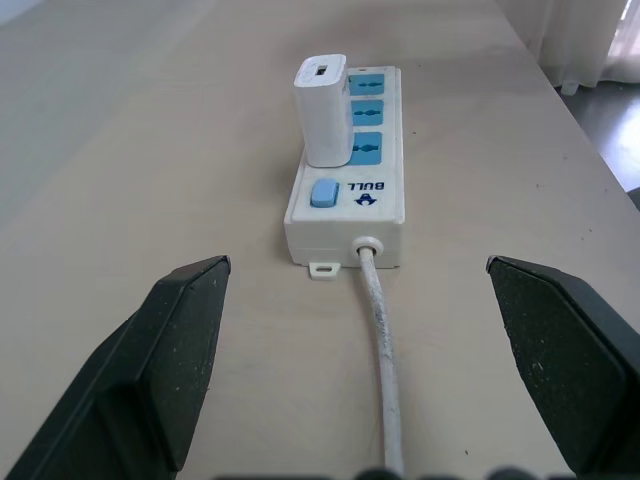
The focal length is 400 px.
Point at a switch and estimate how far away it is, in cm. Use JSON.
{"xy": [325, 189], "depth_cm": 18.5}
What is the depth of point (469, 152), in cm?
25.2
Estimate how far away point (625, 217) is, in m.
0.206
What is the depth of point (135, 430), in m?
0.061
